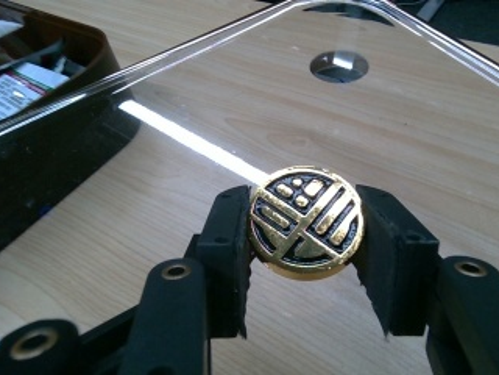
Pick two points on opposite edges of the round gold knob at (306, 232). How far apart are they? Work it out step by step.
Actual size ≈ 3.1 cm
Edge pixels: (306, 167), (306, 278)
Size in the image = 278 − 167 = 111 px
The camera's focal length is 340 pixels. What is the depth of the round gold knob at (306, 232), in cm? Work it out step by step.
Depth = focal length × actual size / size in the image = 340 × 3.1 / 111 = 9.5 cm
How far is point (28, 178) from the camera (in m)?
0.197
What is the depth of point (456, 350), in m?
0.064
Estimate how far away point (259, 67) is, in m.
0.301
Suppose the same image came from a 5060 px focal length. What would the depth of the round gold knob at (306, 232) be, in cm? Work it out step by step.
Depth = focal length × actual size / size in the image = 5060 × 3.1 / 111 = 141.3 cm
